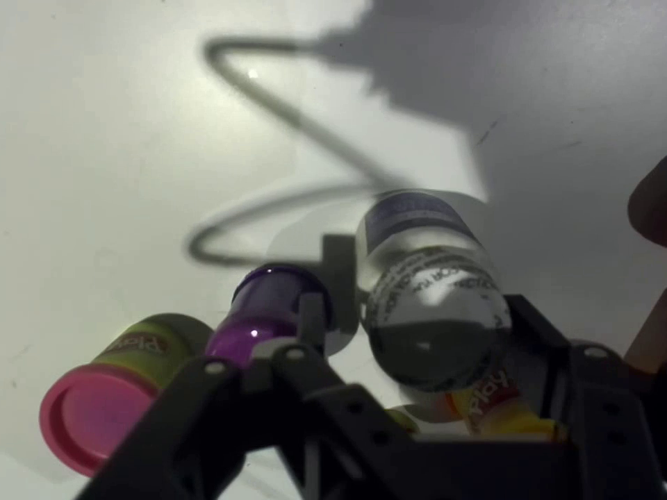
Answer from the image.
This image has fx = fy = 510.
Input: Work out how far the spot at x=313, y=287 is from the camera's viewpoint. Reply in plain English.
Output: Depth: 22.2 centimeters.
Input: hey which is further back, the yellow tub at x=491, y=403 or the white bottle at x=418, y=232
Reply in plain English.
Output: The yellow tub is the more distant one.
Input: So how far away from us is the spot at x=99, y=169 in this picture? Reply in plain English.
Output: Looks like 21.6 centimeters.
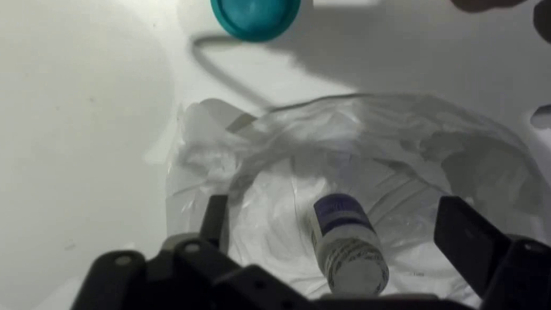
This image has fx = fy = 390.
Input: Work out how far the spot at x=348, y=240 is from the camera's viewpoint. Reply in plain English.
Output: Depth: 25.8 centimeters.
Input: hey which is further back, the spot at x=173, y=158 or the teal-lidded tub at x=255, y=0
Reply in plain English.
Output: The spot at x=173, y=158 is the more distant one.
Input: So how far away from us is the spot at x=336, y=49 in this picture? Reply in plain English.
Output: Looks like 28.2 centimeters.
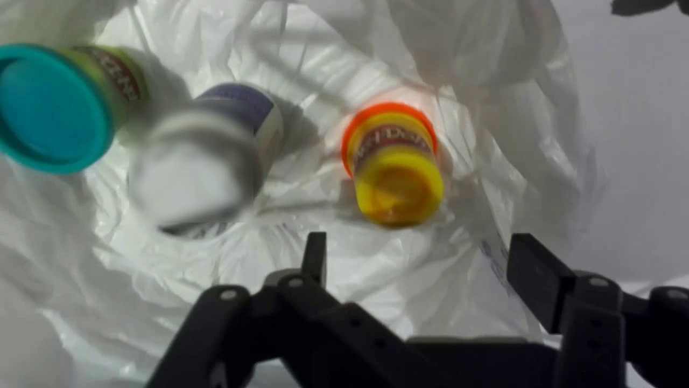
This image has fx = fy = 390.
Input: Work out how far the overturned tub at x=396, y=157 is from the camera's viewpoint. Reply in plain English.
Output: Depth: 16.4 centimeters.
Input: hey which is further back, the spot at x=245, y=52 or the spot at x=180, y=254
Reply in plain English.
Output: The spot at x=180, y=254 is the more distant one.
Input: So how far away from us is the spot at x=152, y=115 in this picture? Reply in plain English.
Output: Looks like 20.3 centimeters.
